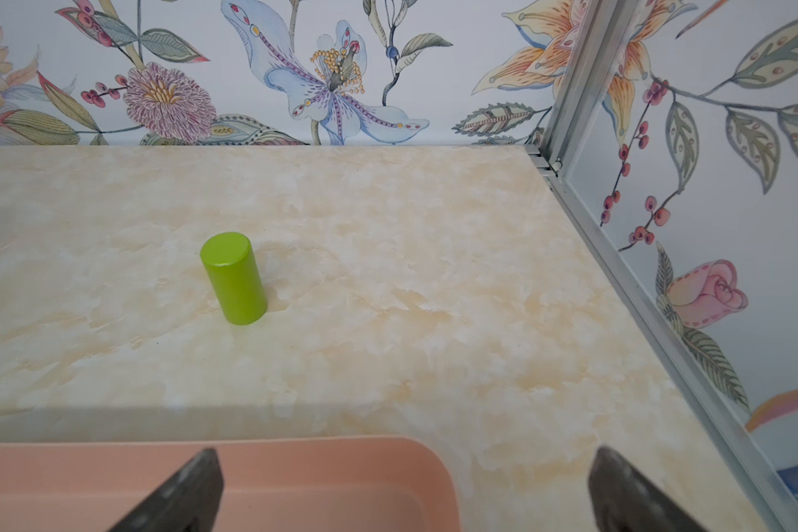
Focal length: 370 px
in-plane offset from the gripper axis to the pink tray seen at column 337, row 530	left: 0.035 meters; down: 0.107 meters
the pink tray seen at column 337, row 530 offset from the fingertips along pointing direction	0.048 meters
